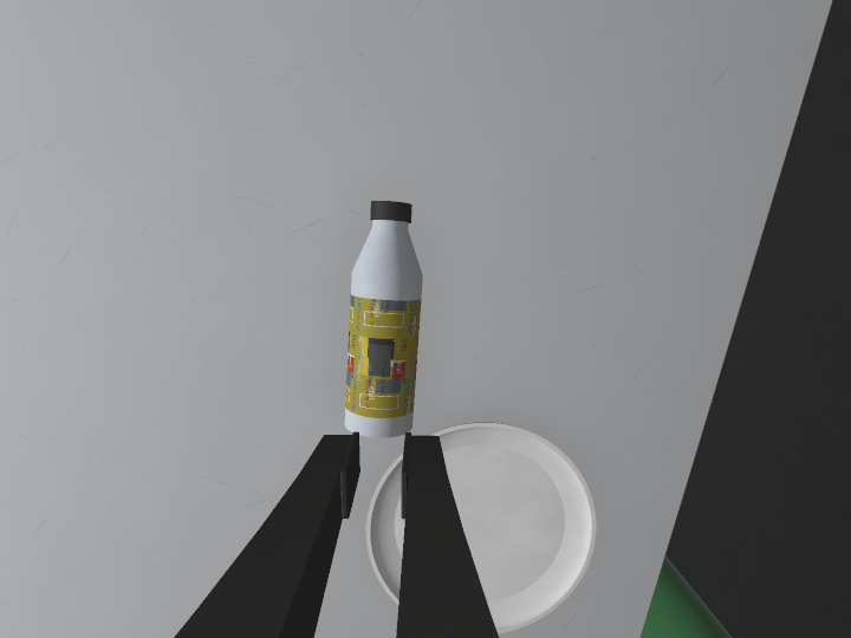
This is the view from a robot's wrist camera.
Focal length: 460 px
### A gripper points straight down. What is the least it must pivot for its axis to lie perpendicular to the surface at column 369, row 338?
about 20°

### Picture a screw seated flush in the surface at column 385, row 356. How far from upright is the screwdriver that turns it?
about 8°

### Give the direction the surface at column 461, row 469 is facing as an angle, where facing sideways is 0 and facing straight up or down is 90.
about 90°

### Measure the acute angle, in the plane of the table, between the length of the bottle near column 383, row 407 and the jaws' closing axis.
about 87°

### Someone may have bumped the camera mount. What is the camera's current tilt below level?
about 82°

